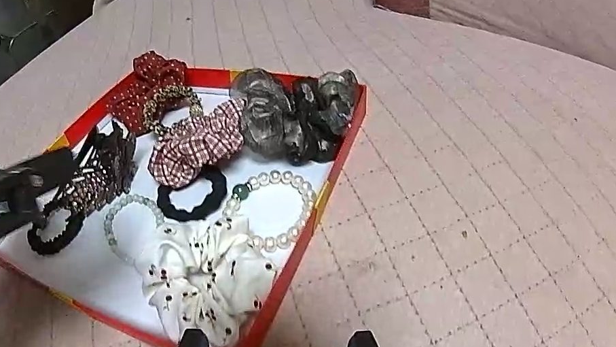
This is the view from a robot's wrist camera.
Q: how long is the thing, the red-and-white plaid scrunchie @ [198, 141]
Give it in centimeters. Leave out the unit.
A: 8.1
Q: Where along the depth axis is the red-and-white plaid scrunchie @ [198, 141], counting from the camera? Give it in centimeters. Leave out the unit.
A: 29.5
